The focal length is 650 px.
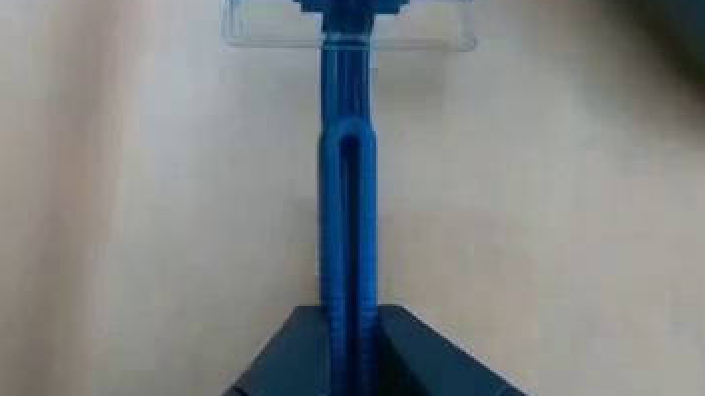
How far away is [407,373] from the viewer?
80 millimetres

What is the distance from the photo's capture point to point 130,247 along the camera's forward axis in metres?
0.126

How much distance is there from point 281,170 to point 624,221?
6.6 centimetres

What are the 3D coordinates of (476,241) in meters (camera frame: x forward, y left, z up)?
(0.125, -0.023, -0.008)

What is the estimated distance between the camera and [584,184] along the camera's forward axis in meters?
0.127

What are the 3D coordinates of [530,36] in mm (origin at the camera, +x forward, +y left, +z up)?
(134, -35, 32)

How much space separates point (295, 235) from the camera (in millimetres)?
126

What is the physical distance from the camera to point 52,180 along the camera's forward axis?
0.129 m

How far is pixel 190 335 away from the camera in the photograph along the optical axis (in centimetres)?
12.2

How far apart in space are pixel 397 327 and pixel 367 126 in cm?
3.3

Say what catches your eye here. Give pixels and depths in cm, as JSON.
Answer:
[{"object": "blue razor", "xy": [347, 160], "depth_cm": 10.6}]

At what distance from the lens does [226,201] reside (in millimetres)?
127

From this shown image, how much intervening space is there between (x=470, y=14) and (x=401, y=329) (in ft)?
0.235

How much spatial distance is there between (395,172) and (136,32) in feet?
0.206

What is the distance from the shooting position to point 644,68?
13.2 centimetres
